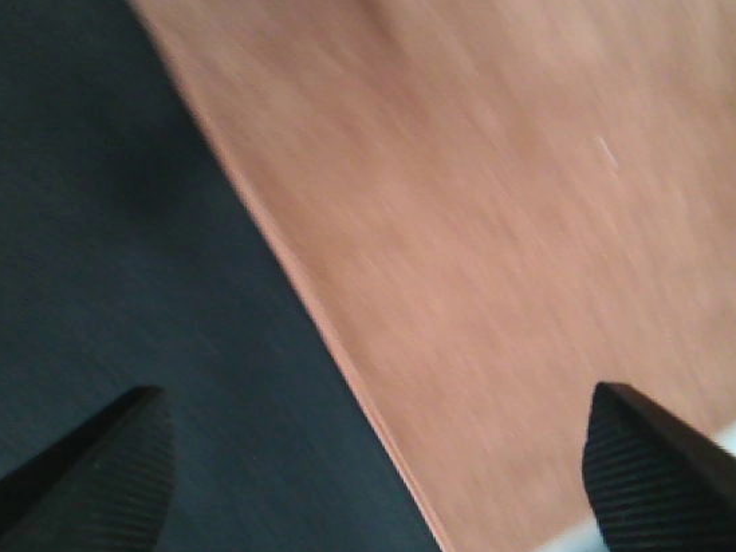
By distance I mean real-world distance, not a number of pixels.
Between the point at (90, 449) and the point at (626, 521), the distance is 8cm.
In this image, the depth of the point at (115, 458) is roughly 10cm.
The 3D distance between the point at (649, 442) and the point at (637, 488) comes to 1cm.
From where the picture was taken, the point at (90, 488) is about 9cm away.
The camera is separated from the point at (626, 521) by 11cm.
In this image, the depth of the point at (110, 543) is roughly 10cm.
